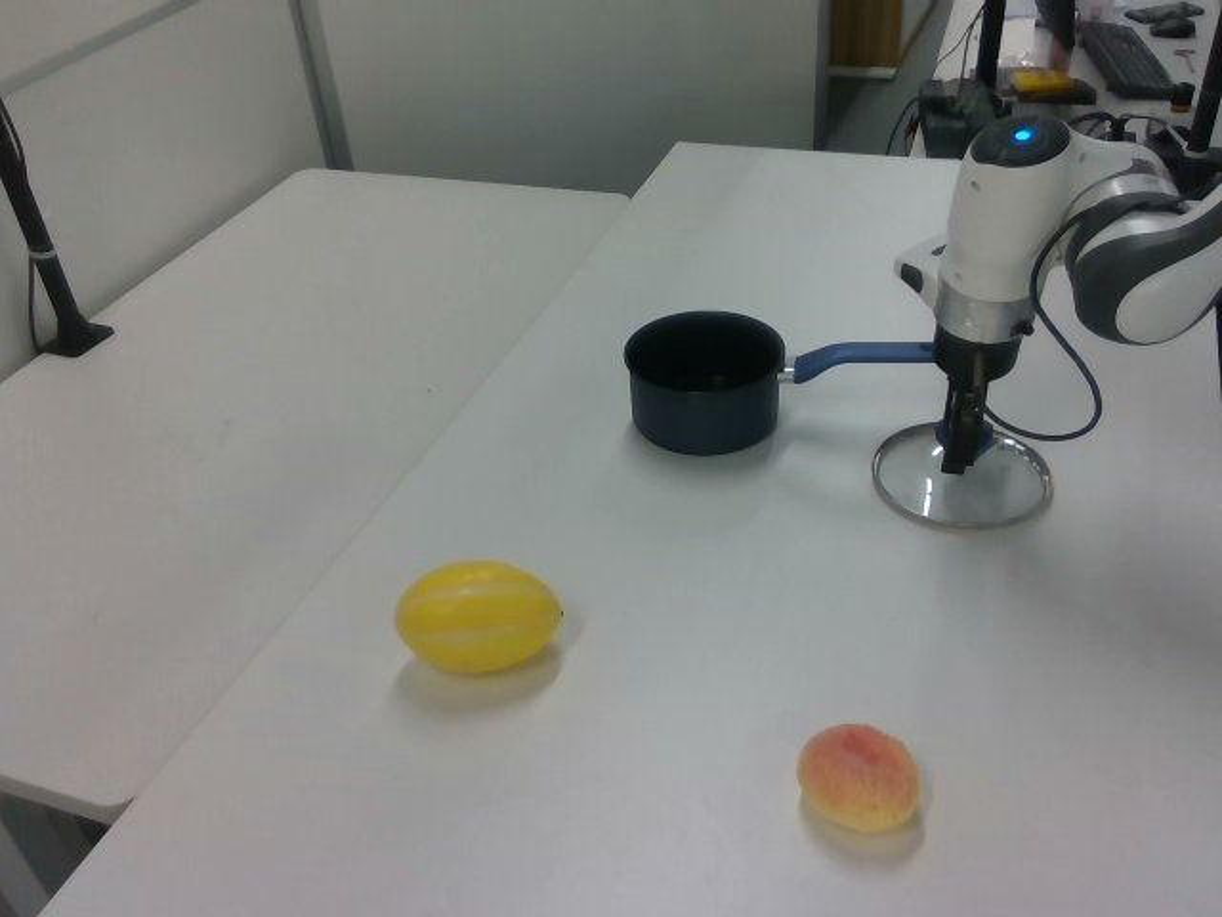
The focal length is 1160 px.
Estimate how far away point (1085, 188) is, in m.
0.91
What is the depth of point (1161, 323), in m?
0.86
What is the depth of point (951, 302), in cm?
98.6
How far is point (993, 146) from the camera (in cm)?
89.2
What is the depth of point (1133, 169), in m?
0.90
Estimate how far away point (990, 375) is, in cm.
103.3
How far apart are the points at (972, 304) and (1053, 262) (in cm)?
7.3
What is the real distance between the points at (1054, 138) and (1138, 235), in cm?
9.7
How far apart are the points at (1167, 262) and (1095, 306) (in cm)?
5.9
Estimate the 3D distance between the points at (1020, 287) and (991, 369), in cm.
9.8
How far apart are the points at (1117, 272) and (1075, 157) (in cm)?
10.0
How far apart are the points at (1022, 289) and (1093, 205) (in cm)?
8.7
